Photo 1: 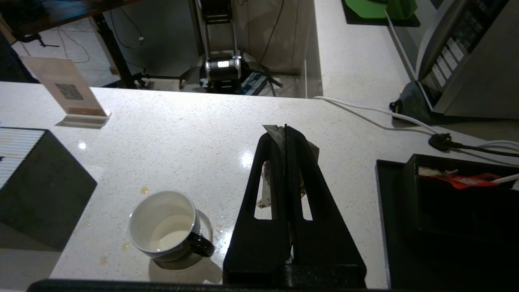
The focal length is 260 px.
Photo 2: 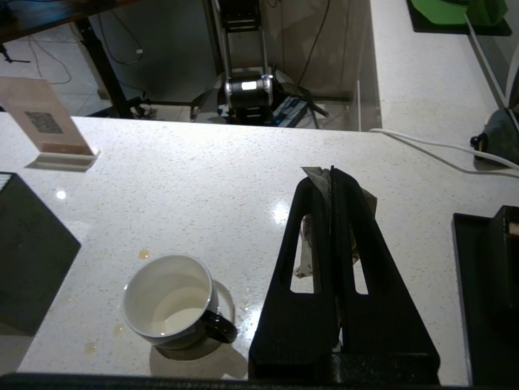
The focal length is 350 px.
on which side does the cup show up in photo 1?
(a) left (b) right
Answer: a
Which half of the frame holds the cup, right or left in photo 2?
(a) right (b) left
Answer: b
